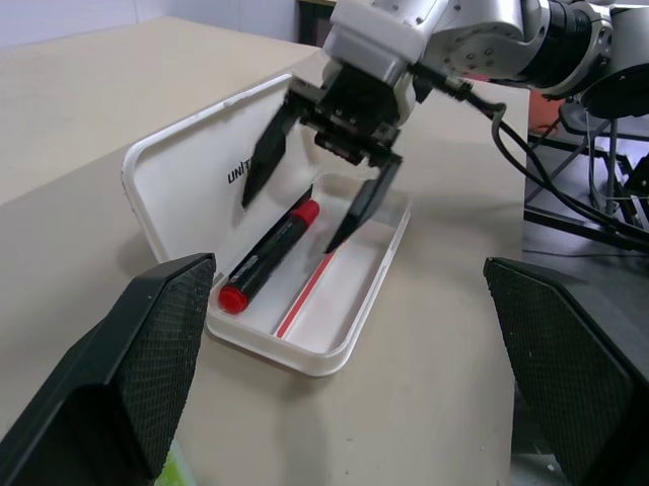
Prompt: How big is the depth gap between the red marker at column 270, row 254 and pixel column 601, row 457?
Response: 0.207 metres

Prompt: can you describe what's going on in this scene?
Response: an open white case sits on a pale tabletop with a marker and a thin stick inside it. another robot arm is reaching over the case with its black gripper open. the dark jaws of the gripper holding the camera show at the left and right edges.

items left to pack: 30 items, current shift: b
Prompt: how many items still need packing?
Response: 30 items

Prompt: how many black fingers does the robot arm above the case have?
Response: two fingers

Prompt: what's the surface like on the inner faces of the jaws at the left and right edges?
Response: they have a fine, dark mesh-like texture.

